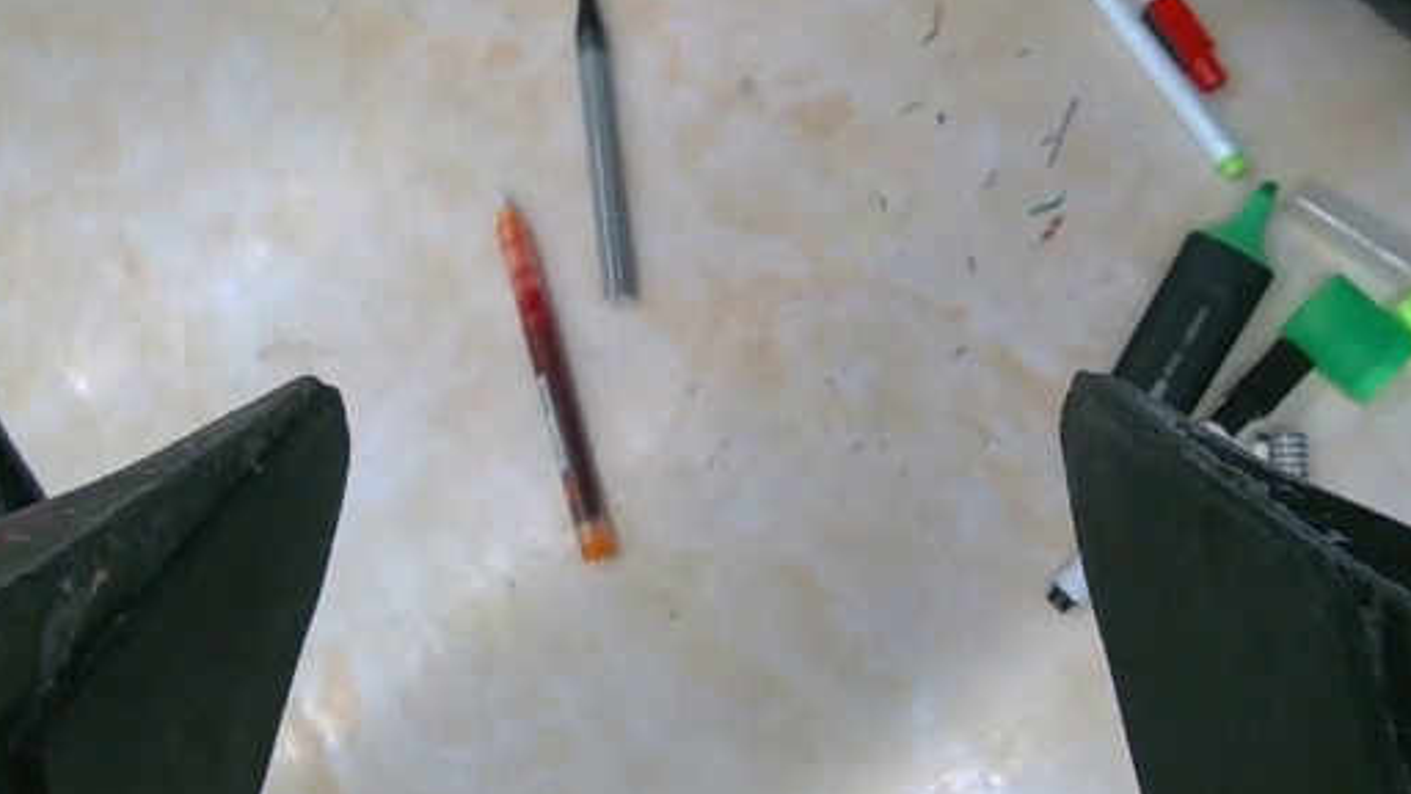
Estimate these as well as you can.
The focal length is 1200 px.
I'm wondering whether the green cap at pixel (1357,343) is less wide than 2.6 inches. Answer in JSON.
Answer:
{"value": true}
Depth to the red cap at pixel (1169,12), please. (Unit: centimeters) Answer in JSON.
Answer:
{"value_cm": 37.7}
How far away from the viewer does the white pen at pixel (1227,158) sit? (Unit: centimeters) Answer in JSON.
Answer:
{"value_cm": 37.0}
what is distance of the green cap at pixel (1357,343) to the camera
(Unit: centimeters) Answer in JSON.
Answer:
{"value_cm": 34.6}
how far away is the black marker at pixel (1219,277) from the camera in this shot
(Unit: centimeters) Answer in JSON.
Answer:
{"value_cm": 35.3}
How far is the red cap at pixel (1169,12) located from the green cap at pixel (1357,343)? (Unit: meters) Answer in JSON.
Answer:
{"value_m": 0.116}
